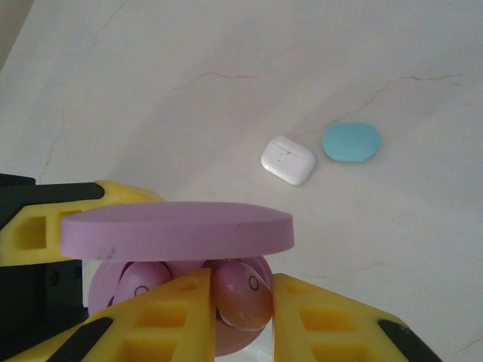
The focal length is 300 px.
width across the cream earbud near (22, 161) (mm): Not in frame.
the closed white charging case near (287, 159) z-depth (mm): 336
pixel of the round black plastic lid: No round black plastic lid in this image.
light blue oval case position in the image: (351, 141)
